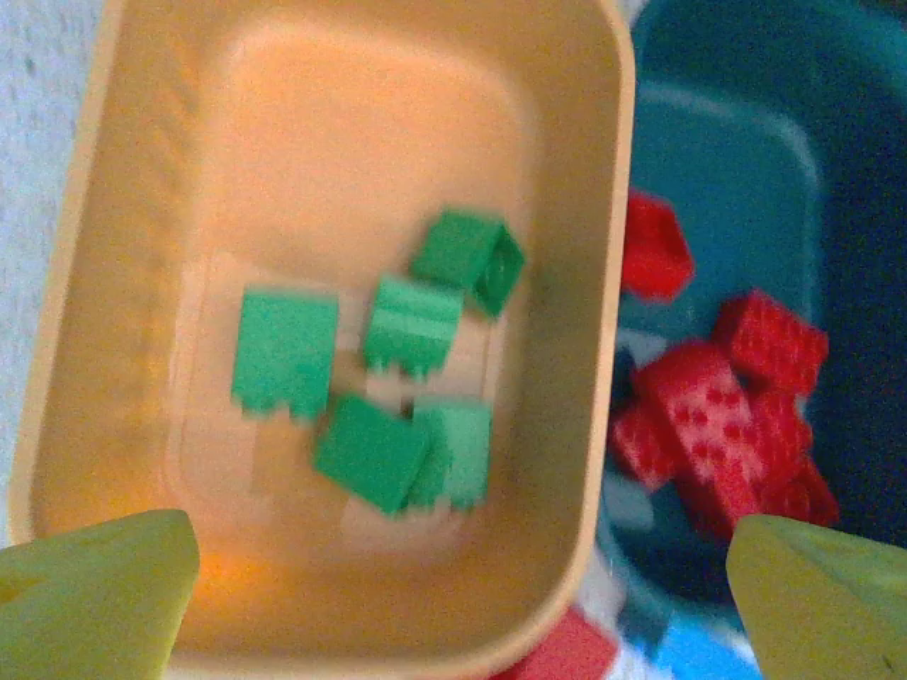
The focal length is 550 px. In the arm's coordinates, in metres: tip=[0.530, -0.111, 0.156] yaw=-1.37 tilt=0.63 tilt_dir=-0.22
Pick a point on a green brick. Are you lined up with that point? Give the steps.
Green brick: at (373, 452)
Going straight down, the gripper lands at: (377, 465)
Offset right in the image ≈ -0.001 m
Offset up in the image ≈ 0.004 m
Image right, in the arm's axes = (cos(yaw), sin(yaw)) = (cos(-1.37), sin(-1.37)) = (0.199, -0.980)
Image up, in the arm's axes = (-sin(yaw), cos(yaw)) = (0.980, 0.199)
Move = offset right × image right + offset up × image up = -0.001 × (0.199, -0.980) + 0.004 × (0.980, 0.199) = (0.004, 0.002) m
Target = tip + move = (0.530, -0.111) + (0.004, 0.002) = (0.534, -0.109) m
Length of the move = √(0.004² + 0.002²) = 0.004 m
Lined up (within 0.02 m)? 0.004 < 0.02, so yes
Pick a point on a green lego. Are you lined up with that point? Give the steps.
Green lego: at (288, 329)
Going straight down, the gripper lands at: (377, 465)
Offset right in the image ≈ -0.031 m
Offset up in the image ≈ 0.047 m
Image right, in the arm's axes = (cos(yaw), sin(yaw)) = (cos(-1.37), sin(-1.37)) = (0.199, -0.980)
Image up, in the arm's axes = (-sin(yaw), cos(yaw)) = (0.980, 0.199)
Move = offset right × image right + offset up × image up = -0.031 × (0.199, -0.980) + 0.047 × (0.980, 0.199) = (0.040, 0.040) m
Target = tip + move = (0.530, -0.111) + (0.040, 0.040) = (0.570, -0.071) m
Length of the move = √(0.040² + 0.040²) = 0.057 m
Lined up (within 0.02 m)? 0.057 ≥ 0.02, so no
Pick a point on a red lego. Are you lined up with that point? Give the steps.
Red lego: at (770, 343)
Going straight down, the gripper lands at: (377, 465)
Offset right in the image ≈ 0.179 m
Offset up in the image ≈ 0.048 m
Image right, in the arm's axes = (cos(yaw), sin(yaw)) = (cos(-1.37), sin(-1.37)) = (0.199, -0.980)
Image up, in the arm's axes = (-sin(yaw), cos(yaw)) = (0.980, 0.199)
Move = offset right × image right + offset up × image up = 0.179 × (0.199, -0.980) + 0.048 × (0.980, 0.199) = (0.083, -0.166) m
Target = tip + move = (0.530, -0.111) + (0.083, -0.166) = (0.613, -0.277) m
Length of the move = √(0.083² + (-0.166)²) = 0.186 m
Lined up (within 0.02 m)? 0.186 ≥ 0.02, so no
